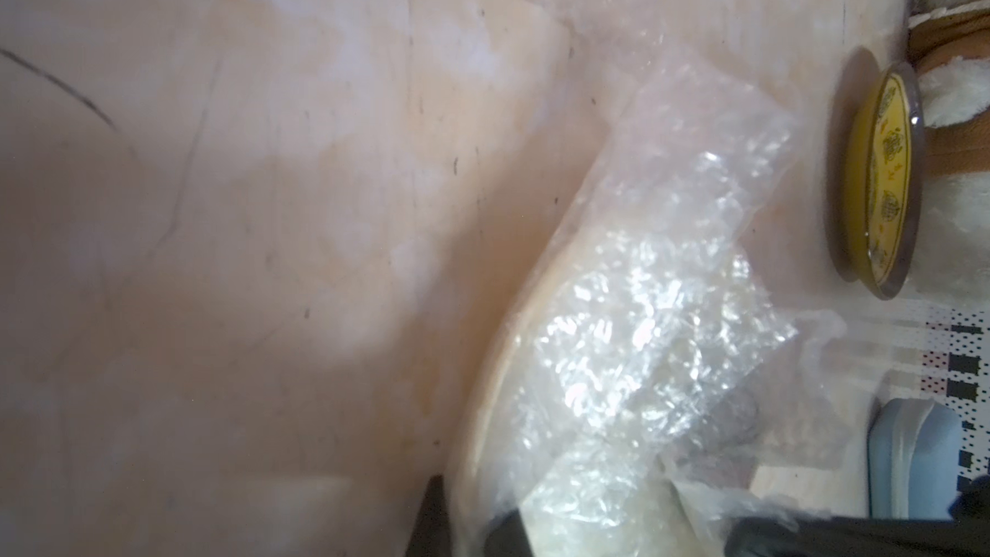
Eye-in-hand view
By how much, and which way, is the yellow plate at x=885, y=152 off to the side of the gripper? That's 10.8in to the right.
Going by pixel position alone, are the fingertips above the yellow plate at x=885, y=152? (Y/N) N.
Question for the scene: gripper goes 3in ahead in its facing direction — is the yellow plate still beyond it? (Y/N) Y
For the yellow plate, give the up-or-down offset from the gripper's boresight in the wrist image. Jog 2.0in up.
